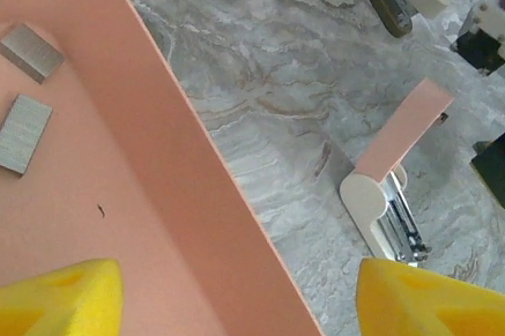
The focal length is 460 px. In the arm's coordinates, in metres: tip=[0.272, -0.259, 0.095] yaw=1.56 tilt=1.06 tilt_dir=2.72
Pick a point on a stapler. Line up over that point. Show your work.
Stapler: pixel (388, 195)
Where the gripper would land: (102, 309)
Error right in the image ~ 0.135 m
Error up in the image ~ 0.058 m
Image right, in the arm's axes = (cos(yaw), sin(yaw)) = (cos(1.56), sin(1.56)) = (0.011, 1.000)
Image up, in the arm's axes = (-sin(yaw), cos(yaw)) = (-1.000, 0.011)
Move = error right * image right + error up * image up = 0.135 * (0.011, 1.000) + 0.058 * (-1.000, 0.011) = (-0.057, 0.136) m
Target = tip + move = (0.272, -0.259) + (-0.057, 0.136) = (0.215, -0.123) m
Length of the move = sqrt((-0.057)**2 + 0.136**2) = 0.147 m
Lined up already (within 0.02 m)? 0.147 >= 0.02, so no
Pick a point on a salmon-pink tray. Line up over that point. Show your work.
Salmon-pink tray: pixel (205, 217)
Where the gripper would land: (102, 309)
Error right in the image ~ 0.025 m
Error up in the image ~ 0.029 m
Image right, in the arm's axes = (cos(yaw), sin(yaw)) = (cos(1.56), sin(1.56)) = (0.011, 1.000)
Image up, in the arm's axes = (-sin(yaw), cos(yaw)) = (-1.000, 0.011)
Move = error right * image right + error up * image up = 0.025 * (0.011, 1.000) + 0.029 * (-1.000, 0.011) = (-0.029, 0.025) m
Target = tip + move = (0.272, -0.259) + (-0.029, 0.025) = (0.243, -0.234) m
Length of the move = sqrt((-0.029)**2 + 0.025**2) = 0.038 m
Lined up already (within 0.02 m)? 0.038 >= 0.02, so no
